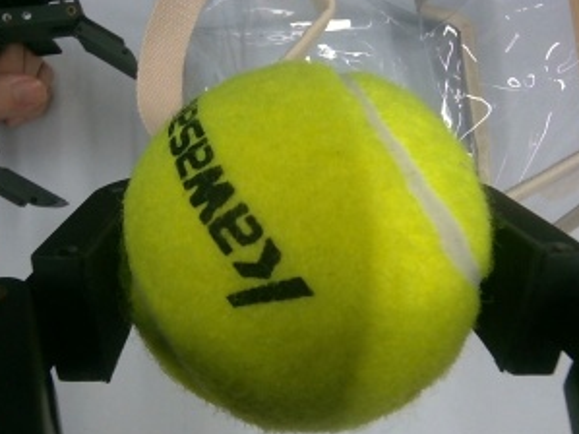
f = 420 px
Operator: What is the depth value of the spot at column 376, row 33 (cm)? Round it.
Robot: It's 35cm away.
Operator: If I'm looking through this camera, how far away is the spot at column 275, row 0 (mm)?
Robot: It's roughly 333mm from the lens.
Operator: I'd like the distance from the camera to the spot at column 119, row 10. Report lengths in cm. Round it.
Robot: Roughly 34cm.
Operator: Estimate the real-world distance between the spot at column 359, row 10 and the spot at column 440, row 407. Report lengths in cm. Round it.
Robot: Roughly 33cm in a straight line.
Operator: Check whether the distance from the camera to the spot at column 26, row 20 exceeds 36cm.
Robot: nope
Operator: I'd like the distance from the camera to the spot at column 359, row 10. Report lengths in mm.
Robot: Around 355mm.
